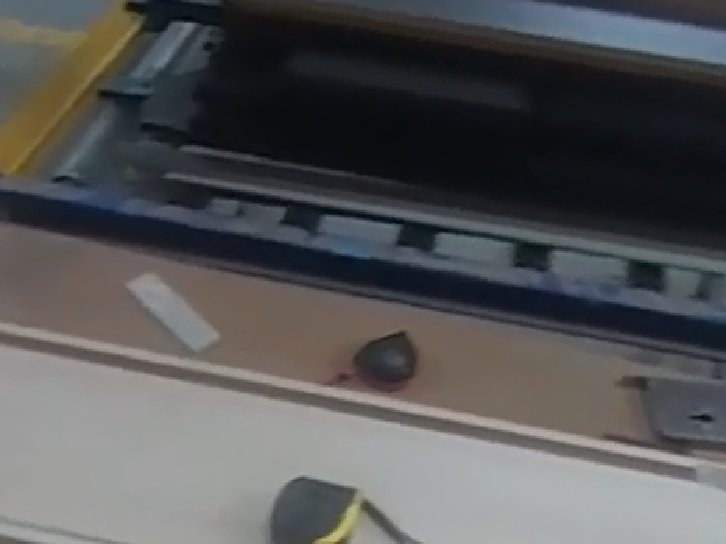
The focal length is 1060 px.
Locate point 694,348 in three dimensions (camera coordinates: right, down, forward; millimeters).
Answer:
(479, 110, 1498)

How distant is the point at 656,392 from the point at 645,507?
211 mm

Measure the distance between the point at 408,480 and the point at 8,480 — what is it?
40.2cm

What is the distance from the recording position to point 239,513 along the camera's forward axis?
1.066 meters

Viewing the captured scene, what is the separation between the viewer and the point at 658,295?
1.499 metres

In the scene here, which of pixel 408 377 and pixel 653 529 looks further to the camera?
pixel 408 377

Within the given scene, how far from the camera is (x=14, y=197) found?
162.5cm

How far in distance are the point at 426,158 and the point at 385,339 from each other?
0.396 m

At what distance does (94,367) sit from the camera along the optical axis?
1.221 m

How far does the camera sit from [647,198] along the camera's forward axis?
1.541 metres

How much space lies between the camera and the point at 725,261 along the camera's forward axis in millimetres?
1490

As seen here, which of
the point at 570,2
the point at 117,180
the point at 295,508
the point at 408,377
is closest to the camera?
the point at 295,508

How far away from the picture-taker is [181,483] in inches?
43.13

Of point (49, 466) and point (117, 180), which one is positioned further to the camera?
point (117, 180)

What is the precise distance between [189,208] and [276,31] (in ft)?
0.973

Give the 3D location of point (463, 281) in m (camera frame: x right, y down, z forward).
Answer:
(0.146, 0.013, 1.512)

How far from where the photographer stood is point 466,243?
153.0cm

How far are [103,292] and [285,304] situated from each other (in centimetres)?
24.1

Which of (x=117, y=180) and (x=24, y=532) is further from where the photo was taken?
(x=117, y=180)

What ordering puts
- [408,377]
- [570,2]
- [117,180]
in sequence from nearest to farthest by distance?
1. [408,377]
2. [570,2]
3. [117,180]

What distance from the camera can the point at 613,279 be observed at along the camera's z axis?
1.497 metres

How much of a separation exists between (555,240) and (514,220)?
70 millimetres

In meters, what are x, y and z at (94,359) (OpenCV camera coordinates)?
(-0.303, 0.098, 1.231)
